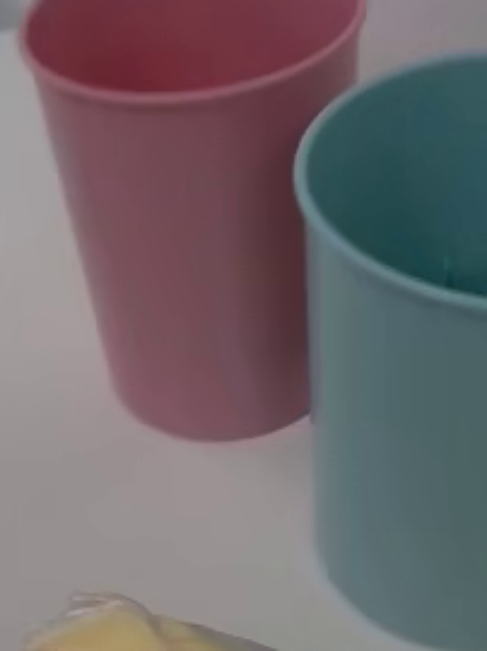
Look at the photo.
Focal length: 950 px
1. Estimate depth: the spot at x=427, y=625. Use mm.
Approximately 438mm.
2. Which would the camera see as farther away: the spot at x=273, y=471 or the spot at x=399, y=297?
The spot at x=273, y=471.
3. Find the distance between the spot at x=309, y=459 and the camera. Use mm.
Approximately 537mm.
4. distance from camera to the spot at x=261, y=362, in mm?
Approximately 515mm.
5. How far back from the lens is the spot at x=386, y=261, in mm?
Approximately 472mm.
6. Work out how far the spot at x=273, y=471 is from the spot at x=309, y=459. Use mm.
Approximately 22mm.
